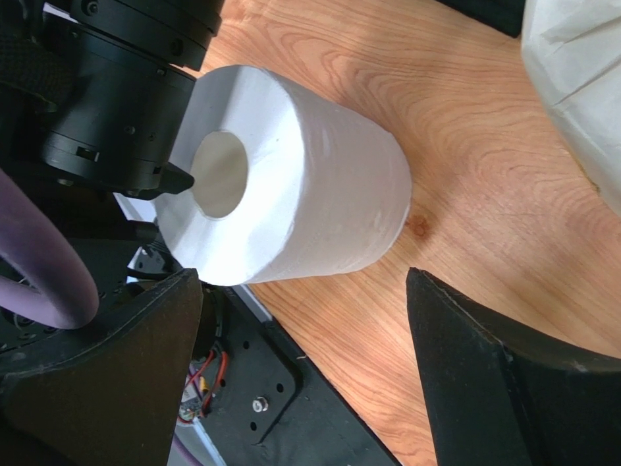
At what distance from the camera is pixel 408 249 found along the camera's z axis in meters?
0.242

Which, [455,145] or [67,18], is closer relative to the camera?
[67,18]

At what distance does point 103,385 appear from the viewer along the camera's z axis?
79 mm

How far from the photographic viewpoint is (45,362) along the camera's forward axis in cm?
7.0

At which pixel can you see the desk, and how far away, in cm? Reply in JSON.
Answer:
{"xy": [481, 225], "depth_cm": 21.9}

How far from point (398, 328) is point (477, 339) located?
0.163m

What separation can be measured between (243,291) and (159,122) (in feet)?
0.593

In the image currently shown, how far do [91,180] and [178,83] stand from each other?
0.048 meters

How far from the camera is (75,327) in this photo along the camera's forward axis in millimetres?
84

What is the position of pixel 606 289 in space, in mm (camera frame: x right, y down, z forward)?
(131, 25, 188)

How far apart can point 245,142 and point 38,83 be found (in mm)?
79

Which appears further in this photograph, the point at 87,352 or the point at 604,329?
the point at 604,329

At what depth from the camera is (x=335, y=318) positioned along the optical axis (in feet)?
0.886

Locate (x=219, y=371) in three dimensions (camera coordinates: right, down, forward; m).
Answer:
(-0.067, 0.102, 0.310)

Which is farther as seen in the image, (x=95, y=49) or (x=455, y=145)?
(x=455, y=145)

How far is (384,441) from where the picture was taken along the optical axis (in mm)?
247

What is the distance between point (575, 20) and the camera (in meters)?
0.096

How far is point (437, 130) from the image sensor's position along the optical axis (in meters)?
0.234
